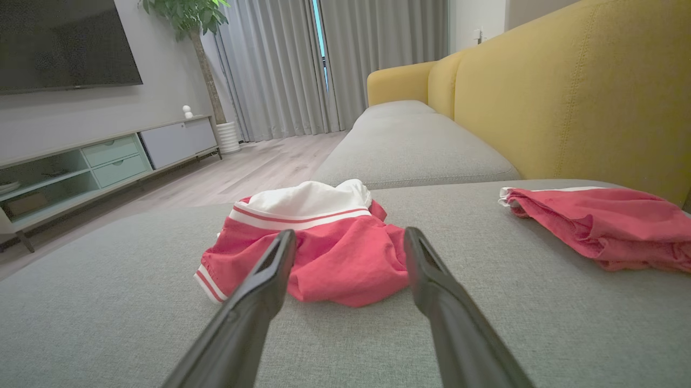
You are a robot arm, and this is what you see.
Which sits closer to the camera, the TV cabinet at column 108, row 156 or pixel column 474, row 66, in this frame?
pixel column 474, row 66
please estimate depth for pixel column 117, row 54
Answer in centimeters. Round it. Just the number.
219
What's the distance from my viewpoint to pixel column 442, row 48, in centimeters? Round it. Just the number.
321
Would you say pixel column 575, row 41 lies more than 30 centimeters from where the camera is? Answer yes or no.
Yes.
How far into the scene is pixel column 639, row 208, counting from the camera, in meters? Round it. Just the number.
0.26
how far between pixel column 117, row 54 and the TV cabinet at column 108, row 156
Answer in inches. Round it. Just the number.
40
